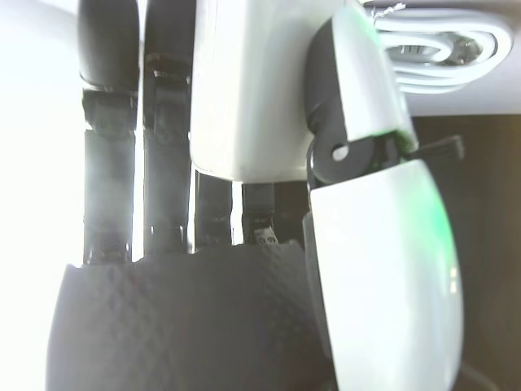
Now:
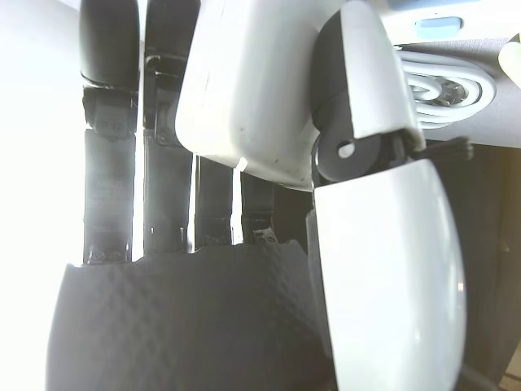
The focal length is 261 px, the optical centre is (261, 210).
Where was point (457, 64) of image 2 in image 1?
[468, 16]
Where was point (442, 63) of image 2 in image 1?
[451, 16]
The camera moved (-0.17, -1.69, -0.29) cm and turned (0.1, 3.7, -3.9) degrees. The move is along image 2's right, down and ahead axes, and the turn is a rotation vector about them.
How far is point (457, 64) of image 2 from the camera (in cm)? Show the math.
Match in image 1: (468, 16)
Lens distortion: too large to triangulate
Depth by eye ≈ 16.2 cm
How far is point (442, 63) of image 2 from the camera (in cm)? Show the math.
Match in image 1: (451, 16)
Lens distortion: too large to triangulate
Depth by eye ≈ 16.4 cm
